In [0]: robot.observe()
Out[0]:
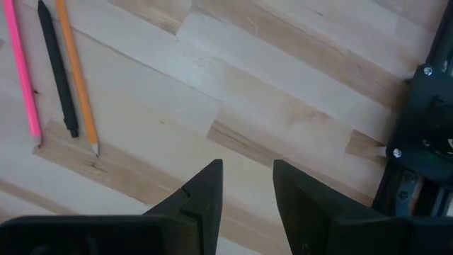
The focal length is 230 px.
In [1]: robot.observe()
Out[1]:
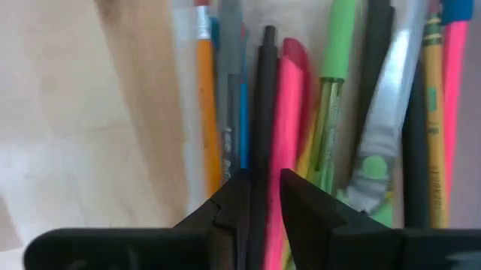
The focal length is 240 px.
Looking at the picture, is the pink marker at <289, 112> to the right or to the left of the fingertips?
Right
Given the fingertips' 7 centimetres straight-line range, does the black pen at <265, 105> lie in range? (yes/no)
Yes
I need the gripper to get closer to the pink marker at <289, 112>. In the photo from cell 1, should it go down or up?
Up
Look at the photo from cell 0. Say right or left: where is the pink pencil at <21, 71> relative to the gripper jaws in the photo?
Left
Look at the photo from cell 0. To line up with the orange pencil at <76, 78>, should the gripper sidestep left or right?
Left
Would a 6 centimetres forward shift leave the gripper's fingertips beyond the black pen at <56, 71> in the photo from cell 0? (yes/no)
No
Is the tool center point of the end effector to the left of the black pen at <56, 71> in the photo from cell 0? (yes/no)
No
